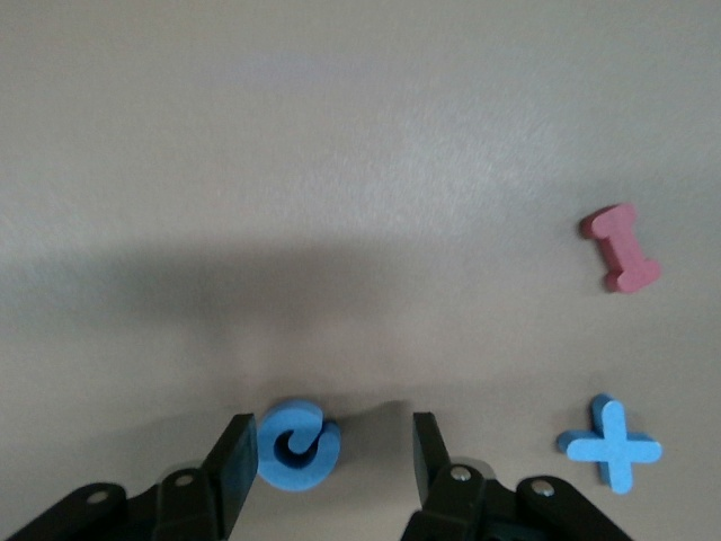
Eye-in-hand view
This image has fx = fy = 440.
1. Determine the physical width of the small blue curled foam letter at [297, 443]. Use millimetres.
29 mm
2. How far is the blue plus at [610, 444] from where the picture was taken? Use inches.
6.5 in
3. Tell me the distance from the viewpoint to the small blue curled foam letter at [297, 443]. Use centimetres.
15.5 cm
